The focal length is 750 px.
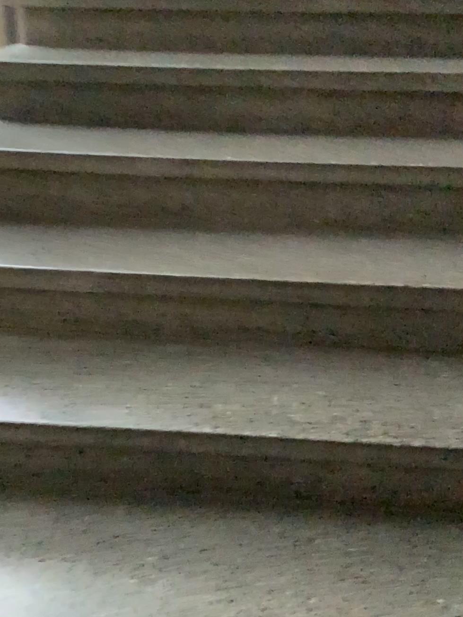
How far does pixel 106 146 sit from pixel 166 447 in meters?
0.80

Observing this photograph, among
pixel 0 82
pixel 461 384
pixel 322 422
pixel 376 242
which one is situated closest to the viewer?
pixel 322 422

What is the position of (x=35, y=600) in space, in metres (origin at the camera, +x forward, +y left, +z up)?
(1.11, 0.29, -0.43)

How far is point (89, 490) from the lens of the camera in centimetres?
136

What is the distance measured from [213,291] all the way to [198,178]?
1.11ft

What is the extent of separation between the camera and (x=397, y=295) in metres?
1.45

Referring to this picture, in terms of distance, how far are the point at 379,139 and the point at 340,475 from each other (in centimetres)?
89

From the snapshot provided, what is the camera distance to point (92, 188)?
5.74ft

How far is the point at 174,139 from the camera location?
69.7 inches

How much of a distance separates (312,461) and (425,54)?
1307 millimetres

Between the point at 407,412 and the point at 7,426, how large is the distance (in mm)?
694

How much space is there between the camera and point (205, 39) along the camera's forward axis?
222 centimetres

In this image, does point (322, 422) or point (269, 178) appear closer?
point (322, 422)

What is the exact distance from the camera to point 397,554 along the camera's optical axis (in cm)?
121

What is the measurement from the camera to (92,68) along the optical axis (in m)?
2.11

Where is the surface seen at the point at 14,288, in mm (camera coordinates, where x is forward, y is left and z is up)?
(1548, 448, 42)

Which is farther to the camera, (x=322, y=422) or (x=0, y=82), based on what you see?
(x=0, y=82)

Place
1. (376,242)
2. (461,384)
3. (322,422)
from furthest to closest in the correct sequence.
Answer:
(376,242) > (461,384) > (322,422)

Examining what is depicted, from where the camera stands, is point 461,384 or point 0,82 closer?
point 461,384

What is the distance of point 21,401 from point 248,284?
1.59ft

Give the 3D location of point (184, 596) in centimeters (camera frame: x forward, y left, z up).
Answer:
(113, 7, -43)

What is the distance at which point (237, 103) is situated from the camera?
197cm

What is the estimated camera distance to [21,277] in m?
1.52
